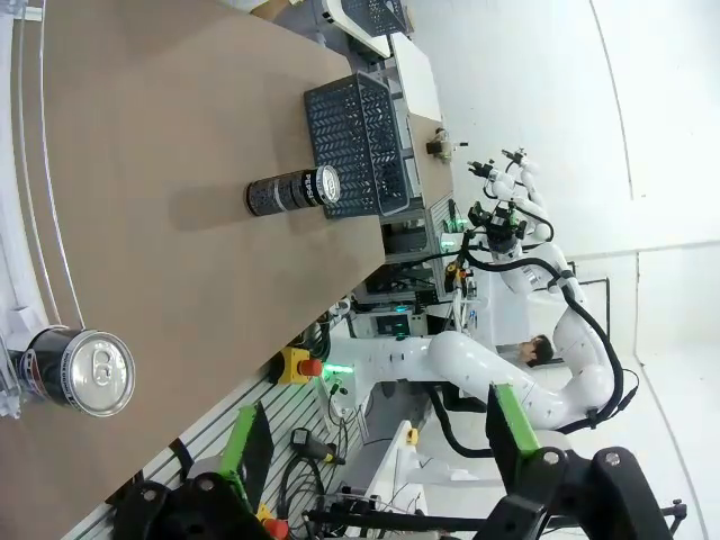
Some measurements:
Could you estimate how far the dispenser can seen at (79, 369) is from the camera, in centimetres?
20.1 centimetres

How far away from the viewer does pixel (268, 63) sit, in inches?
25.7 inches

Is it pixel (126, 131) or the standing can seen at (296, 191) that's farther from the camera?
the standing can seen at (296, 191)

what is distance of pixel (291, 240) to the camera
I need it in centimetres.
71.2 centimetres

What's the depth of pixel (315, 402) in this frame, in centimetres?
100.1 centimetres

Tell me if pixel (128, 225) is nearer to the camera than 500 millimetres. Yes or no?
yes

